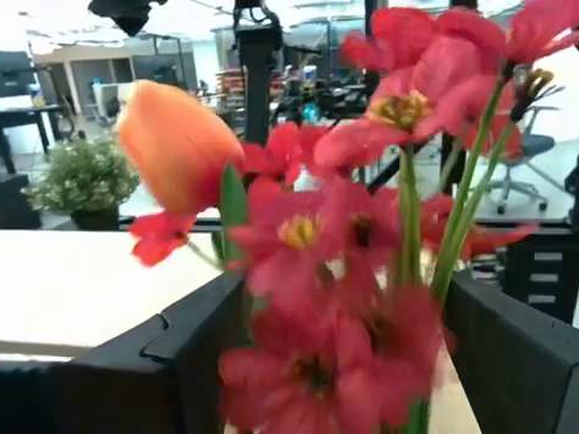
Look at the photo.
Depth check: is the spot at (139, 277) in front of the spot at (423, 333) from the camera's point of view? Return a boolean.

false

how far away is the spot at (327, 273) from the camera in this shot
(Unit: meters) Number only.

0.094

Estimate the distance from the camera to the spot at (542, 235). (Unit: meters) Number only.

0.656

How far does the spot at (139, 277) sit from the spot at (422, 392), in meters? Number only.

0.316

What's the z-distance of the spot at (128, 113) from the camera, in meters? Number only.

0.121

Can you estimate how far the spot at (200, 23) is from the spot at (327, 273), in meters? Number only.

4.577

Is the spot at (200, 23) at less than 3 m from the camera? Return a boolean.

false

